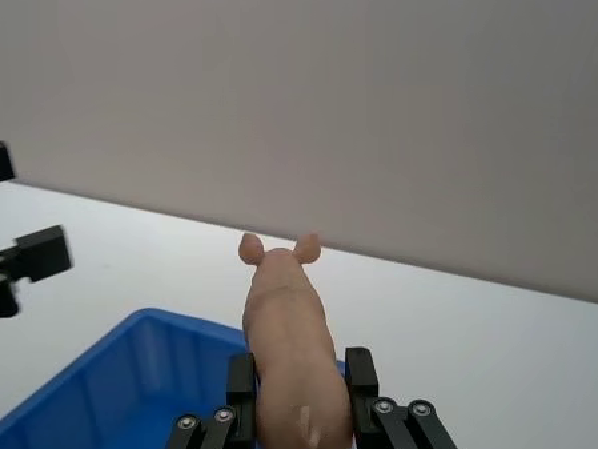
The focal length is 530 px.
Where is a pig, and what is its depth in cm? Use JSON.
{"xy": [304, 420], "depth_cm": 14.4}
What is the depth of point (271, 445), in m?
0.14
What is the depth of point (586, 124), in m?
0.45
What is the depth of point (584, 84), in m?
0.43
